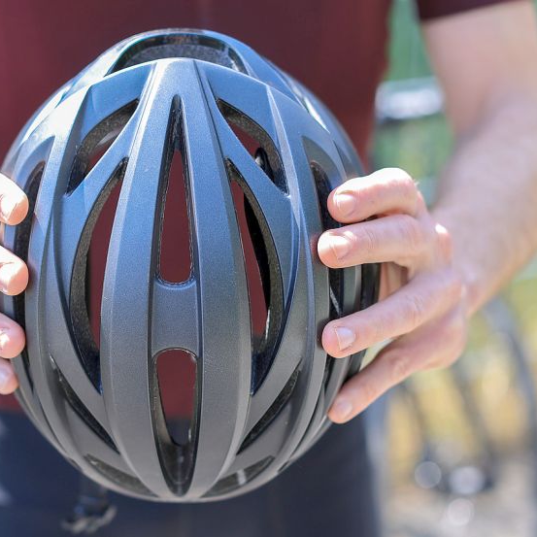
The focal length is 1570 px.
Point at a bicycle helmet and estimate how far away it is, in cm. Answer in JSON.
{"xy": [218, 289], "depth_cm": 88.8}
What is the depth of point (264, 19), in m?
1.048
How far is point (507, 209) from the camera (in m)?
1.063
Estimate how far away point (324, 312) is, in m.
0.916
